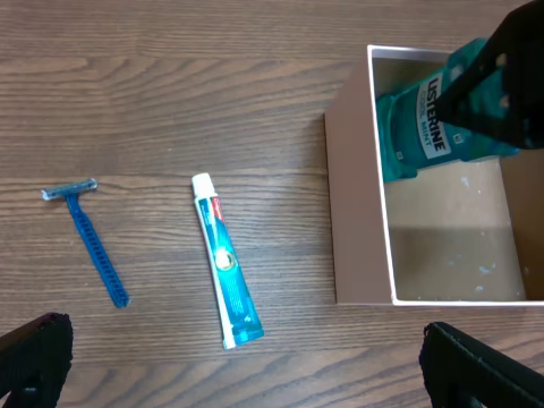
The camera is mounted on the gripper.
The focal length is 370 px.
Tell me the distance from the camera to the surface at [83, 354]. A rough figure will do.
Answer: about 11 in
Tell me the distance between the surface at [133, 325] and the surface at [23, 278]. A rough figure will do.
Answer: about 4 in
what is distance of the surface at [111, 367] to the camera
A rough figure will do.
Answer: about 11 in
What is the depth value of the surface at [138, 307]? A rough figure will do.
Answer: about 11 in
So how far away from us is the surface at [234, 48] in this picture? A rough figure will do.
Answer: about 15 in
